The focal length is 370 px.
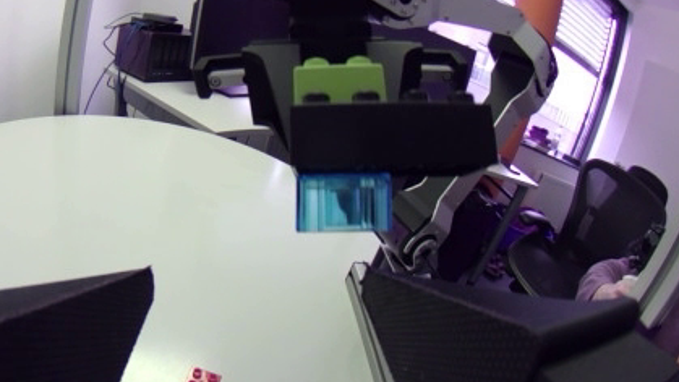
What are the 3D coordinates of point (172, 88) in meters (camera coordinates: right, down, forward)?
(-0.599, -0.381, 1.210)

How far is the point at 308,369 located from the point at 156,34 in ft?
3.97

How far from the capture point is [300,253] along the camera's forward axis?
587mm

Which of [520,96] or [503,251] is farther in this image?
[503,251]

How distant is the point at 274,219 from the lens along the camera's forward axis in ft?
2.13

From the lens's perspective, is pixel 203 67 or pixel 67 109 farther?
pixel 67 109

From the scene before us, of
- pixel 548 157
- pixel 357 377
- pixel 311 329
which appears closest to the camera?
pixel 357 377

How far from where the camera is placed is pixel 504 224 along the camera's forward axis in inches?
71.12

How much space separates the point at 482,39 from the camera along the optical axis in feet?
8.03

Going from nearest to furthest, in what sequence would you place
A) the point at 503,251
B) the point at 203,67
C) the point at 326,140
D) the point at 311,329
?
1. the point at 326,140
2. the point at 203,67
3. the point at 311,329
4. the point at 503,251

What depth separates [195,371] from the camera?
30.4cm

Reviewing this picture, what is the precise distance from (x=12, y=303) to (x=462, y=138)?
4.63 inches

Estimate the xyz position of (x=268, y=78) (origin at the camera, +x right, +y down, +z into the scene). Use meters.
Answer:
(-0.033, -0.054, 0.168)

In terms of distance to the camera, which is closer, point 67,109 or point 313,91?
point 313,91

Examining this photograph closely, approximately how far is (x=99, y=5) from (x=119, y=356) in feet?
5.84

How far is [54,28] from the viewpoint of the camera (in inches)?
33.04

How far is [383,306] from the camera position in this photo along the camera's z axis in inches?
3.94

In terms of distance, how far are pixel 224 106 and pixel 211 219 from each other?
0.72m

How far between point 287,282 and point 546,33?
2157 millimetres

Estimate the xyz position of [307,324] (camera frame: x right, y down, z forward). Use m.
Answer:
(-0.036, 0.170, 0.449)

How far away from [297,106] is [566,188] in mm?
3553

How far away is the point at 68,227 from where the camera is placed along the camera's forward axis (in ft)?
1.38

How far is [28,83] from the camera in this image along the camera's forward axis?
783 millimetres
